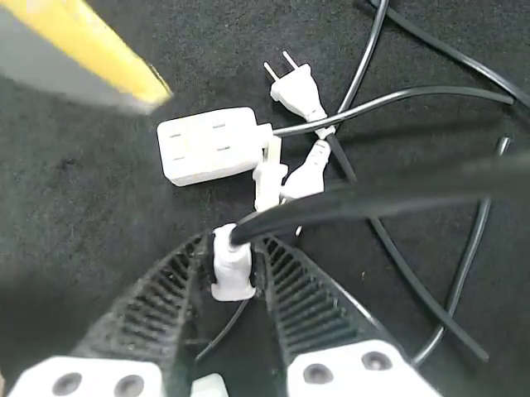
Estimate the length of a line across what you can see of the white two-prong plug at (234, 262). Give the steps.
Real size ≈ 1.2 cm
Endpoints: (213, 262), (252, 262)
Size in pixels = 252 - 213 = 39 px
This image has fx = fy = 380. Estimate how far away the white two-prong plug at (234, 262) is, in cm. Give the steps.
Distance = focal length × real size / size in pixels = 380 × 1.2 / 39 = 11.7 cm
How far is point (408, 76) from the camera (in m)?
0.21
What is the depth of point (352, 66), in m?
0.21
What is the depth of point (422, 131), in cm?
20.4
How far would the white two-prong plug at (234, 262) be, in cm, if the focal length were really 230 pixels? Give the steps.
Distance = focal length × real size / size in pixels = 230 × 1.2 / 39 = 7.1 cm
